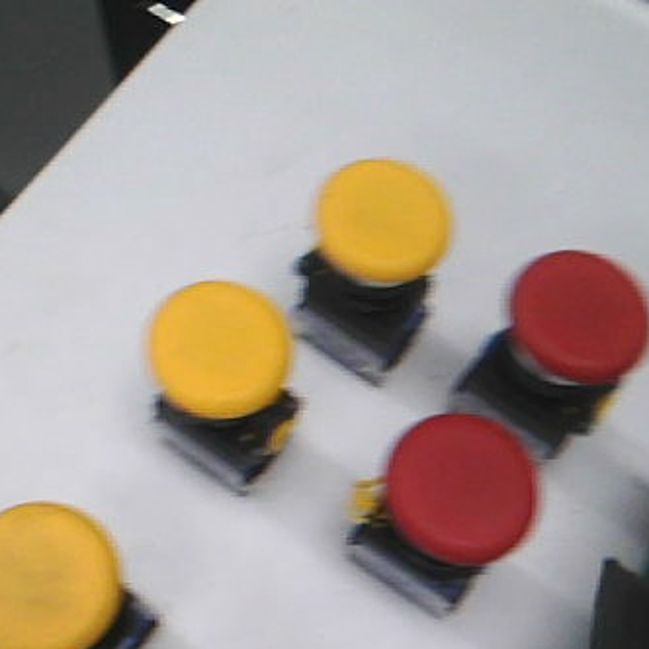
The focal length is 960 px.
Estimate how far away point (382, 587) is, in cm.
29.4
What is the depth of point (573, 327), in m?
0.246
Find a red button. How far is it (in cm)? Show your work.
Location: (462, 479)
Edge pixels: (386, 490), (536, 490)
Apparent span = 536 - 386 = 150 px
Actual span ≈ 3.6 cm
Distance from the camera = focal length * actual span / apparent span = 960 * 3.6 / 150 = 23.0 cm
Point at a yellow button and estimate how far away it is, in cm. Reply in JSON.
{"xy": [40, 571], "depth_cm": 22.0}
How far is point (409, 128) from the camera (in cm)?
35.6
